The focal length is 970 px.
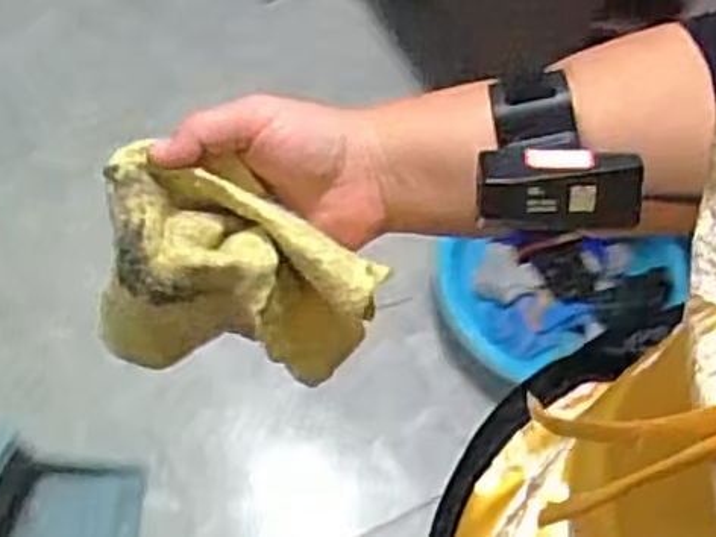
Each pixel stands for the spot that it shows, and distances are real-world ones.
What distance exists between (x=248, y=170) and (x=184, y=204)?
3.7cm

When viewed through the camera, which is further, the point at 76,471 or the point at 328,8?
the point at 328,8

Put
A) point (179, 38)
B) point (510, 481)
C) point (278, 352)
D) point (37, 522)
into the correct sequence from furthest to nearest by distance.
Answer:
point (179, 38) → point (37, 522) → point (278, 352) → point (510, 481)

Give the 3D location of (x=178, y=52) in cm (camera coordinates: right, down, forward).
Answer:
(-31.7, -38.2, 171.0)

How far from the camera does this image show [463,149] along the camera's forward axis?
456mm

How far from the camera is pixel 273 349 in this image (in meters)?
0.51

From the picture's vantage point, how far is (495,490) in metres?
0.45

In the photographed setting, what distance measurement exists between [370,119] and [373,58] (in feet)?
4.33

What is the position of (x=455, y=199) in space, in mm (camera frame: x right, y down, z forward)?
(47, -33, 465)

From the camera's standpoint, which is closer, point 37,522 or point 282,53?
point 37,522

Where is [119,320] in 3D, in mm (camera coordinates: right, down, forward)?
(-128, 28, 519)

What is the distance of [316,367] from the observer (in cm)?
52.2

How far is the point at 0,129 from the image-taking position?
1.57 meters

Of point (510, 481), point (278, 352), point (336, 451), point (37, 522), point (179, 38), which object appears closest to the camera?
point (510, 481)

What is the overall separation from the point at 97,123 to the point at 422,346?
0.67 metres

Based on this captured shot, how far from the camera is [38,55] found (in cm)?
162.0

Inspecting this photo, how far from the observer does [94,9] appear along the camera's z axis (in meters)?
1.68

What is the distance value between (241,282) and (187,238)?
3.5cm

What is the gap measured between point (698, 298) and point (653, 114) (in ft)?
0.80

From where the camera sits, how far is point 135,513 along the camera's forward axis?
1.35 metres

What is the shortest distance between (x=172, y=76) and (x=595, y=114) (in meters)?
1.36

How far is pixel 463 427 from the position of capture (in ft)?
4.86

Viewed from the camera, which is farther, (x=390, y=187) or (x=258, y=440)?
(x=258, y=440)
